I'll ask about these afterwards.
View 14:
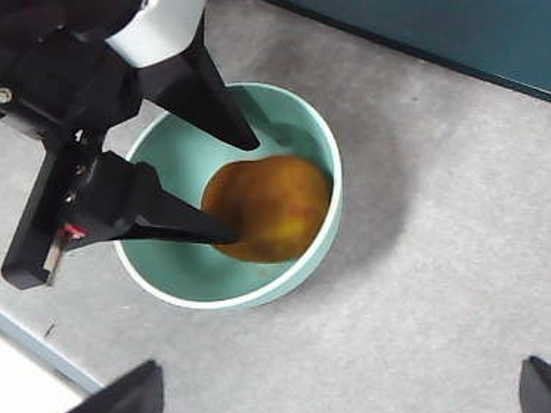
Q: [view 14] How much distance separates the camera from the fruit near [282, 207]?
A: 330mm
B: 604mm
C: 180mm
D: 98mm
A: A
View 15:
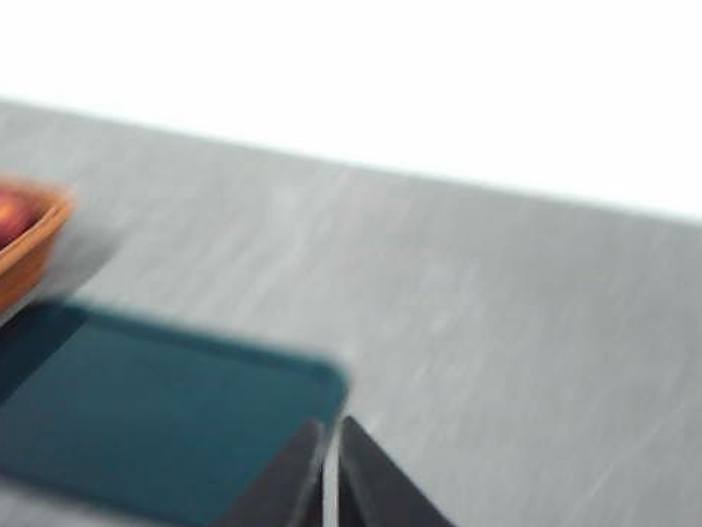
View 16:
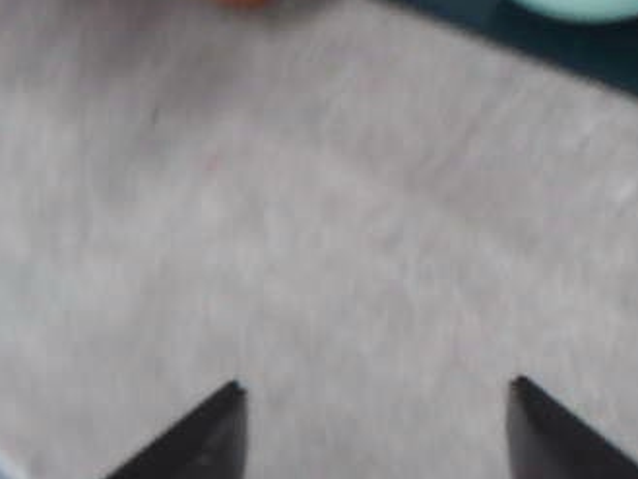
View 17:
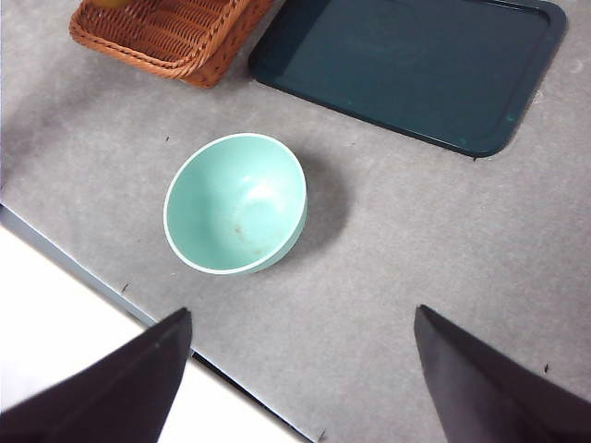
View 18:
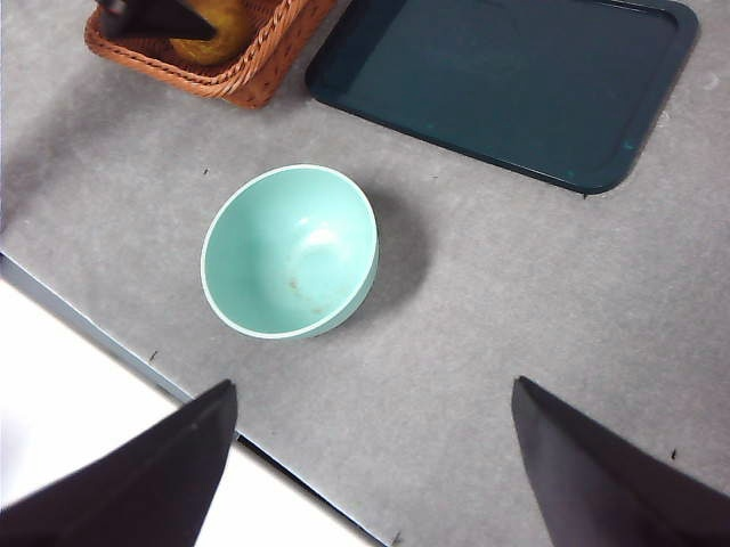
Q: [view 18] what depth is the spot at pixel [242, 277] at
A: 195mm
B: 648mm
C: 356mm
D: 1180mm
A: C
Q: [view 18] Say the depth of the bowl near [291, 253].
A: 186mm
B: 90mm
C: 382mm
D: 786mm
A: C
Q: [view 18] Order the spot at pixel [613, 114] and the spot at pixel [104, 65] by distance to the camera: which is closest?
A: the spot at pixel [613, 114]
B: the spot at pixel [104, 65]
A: A
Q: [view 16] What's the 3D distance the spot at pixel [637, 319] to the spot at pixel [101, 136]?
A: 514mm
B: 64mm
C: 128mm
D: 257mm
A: D
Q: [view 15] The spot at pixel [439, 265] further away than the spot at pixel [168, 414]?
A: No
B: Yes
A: B
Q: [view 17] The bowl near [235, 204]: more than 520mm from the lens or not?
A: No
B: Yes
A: A
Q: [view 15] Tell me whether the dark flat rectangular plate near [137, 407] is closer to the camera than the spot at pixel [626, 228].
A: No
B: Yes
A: B
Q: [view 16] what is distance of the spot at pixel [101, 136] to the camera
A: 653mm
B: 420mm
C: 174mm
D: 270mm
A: B
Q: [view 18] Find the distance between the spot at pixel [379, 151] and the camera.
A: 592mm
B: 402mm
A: B
